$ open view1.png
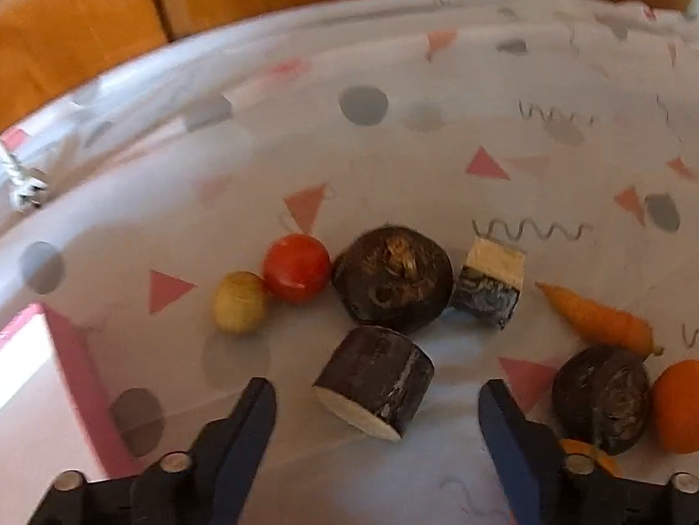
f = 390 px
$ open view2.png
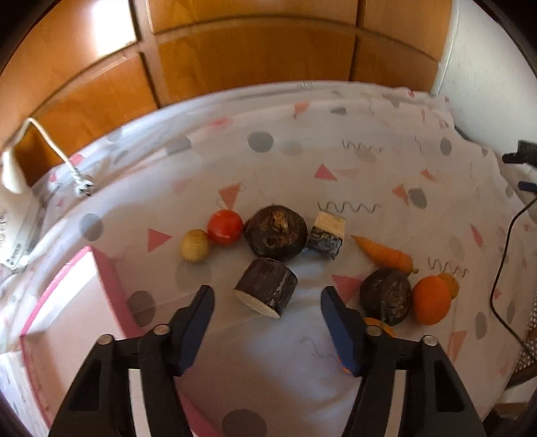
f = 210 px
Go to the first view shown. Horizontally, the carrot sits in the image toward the right.
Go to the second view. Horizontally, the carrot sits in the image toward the right.
